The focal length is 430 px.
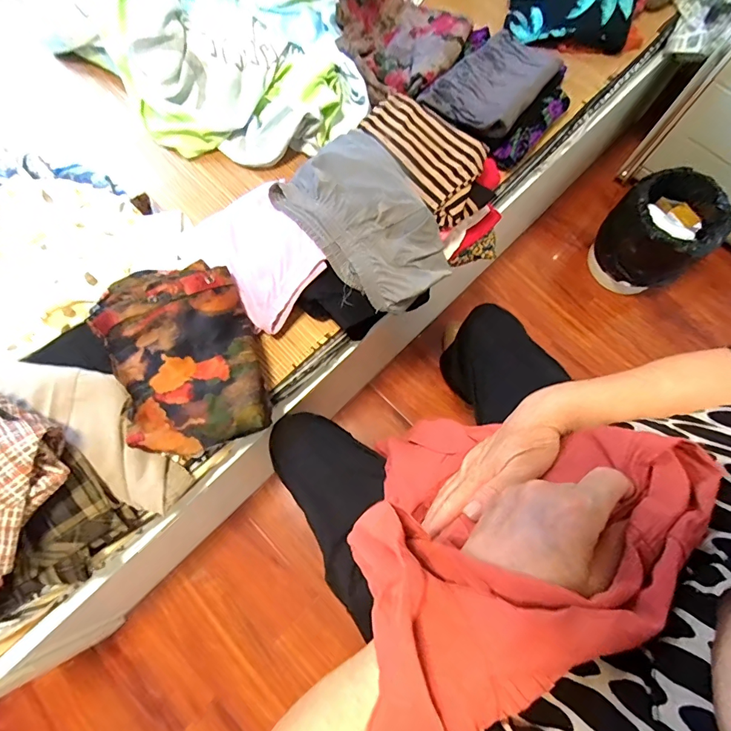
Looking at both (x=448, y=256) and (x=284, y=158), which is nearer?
(x=448, y=256)

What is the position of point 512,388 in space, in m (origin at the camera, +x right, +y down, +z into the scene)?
(0.217, 0.034, 0.631)

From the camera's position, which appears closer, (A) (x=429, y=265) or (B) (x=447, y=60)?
(A) (x=429, y=265)

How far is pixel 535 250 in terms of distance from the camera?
4.202 ft

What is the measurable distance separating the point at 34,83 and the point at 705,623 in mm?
1318

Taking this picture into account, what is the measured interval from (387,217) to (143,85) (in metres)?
0.550

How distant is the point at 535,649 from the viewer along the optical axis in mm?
199

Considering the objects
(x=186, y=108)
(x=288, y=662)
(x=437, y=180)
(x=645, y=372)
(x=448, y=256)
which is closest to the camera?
(x=645, y=372)

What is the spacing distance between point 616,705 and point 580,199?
4.851ft

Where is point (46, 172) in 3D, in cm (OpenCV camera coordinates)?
(-59.1, -35.9, 79.3)

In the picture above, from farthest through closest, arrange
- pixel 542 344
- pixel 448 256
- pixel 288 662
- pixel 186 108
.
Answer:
pixel 542 344, pixel 288 662, pixel 186 108, pixel 448 256

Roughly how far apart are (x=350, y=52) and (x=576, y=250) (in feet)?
2.716

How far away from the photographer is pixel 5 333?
0.705 m

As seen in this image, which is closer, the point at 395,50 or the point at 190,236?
the point at 190,236

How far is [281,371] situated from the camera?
2.369 feet

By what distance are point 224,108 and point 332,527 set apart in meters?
0.790

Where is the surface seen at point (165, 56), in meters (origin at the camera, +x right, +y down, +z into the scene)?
(-0.364, -0.562, 0.777)

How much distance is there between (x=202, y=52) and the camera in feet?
2.643

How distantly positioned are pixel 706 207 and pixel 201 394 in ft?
4.007

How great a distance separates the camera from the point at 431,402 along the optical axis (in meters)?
1.110

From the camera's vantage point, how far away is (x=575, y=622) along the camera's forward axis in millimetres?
201

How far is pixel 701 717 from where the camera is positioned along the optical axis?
16.8 centimetres

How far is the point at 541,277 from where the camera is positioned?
1234 mm
